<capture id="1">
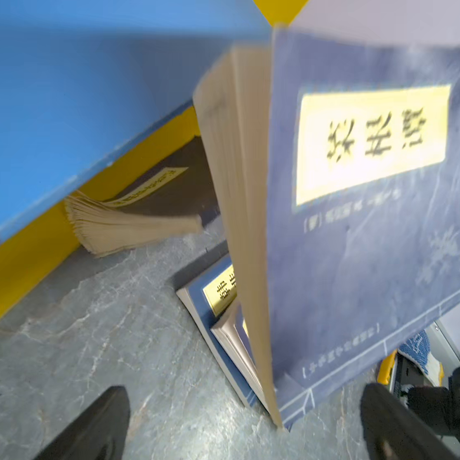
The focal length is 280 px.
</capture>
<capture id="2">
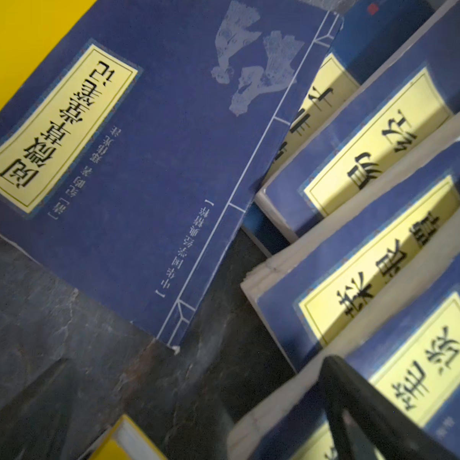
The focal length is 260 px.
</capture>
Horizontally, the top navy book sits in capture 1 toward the right.
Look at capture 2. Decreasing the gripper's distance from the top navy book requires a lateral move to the left.
